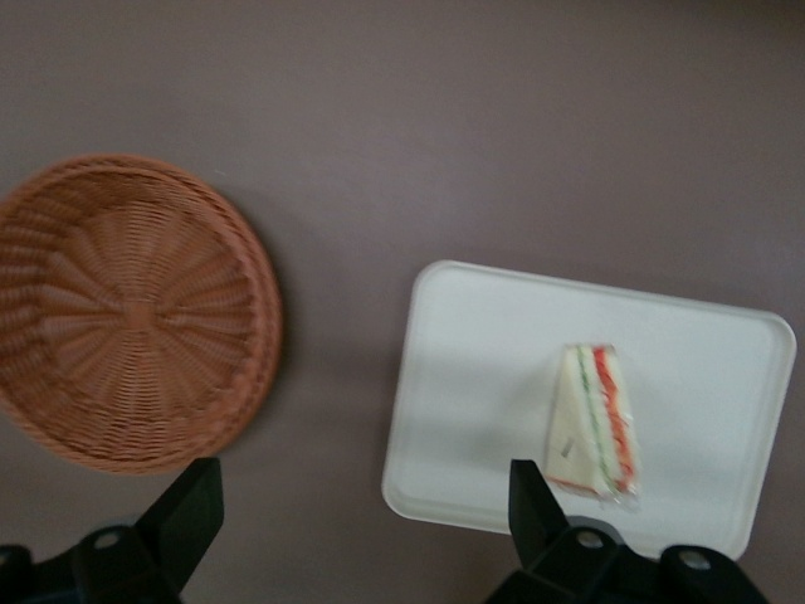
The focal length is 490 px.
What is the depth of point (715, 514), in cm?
49.7
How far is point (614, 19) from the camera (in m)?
0.456
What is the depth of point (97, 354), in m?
0.485
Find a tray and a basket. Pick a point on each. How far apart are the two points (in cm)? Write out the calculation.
Tray: pixel (478, 378), depth ≈ 48.9 cm
Basket: pixel (120, 310), depth ≈ 47.9 cm
Gap across the image ≈ 36.2 cm
Depth gap = 48.9 − 47.9 = 1.0 cm
Straight-line distance = √(gap across the image² + depth gap²) = √(36.2² + 1.0²) = 36.2 cm
